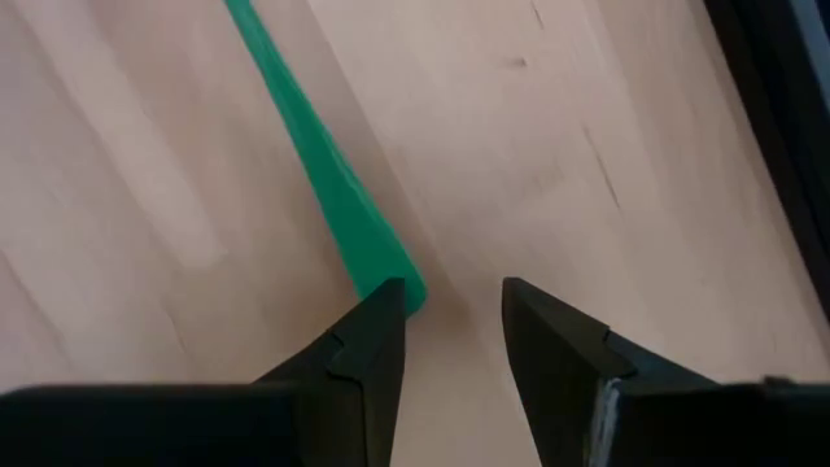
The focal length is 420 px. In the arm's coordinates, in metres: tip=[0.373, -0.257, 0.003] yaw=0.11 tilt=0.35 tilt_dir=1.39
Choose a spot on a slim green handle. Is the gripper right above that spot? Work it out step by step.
Slim green handle: pixel (376, 258)
Where the gripper would land: (449, 298)
Offset right in the picture ≈ -0.020 m
Offset up in the picture ≈ 0.011 m
Picture right, in the arm's axes = (cos(yaw), sin(yaw)) = (cos(0.11), sin(0.11)) = (0.994, 0.110)
Picture up, in the arm's axes = (-sin(yaw), cos(yaw)) = (-0.110, 0.994)
Move = offset right × picture right + offset up × picture up = -0.020 × (0.994, 0.110) + 0.011 × (-0.110, 0.994) = (-0.021, 0.009) m
Target = tip + move = (0.373, -0.257) + (-0.021, 0.009) = (0.352, -0.248) m
Distance to move = √((-0.021)² + 0.009²) = 0.023 m
Lined up (within 0.02 m)? 0.023 ≥ 0.02, so no
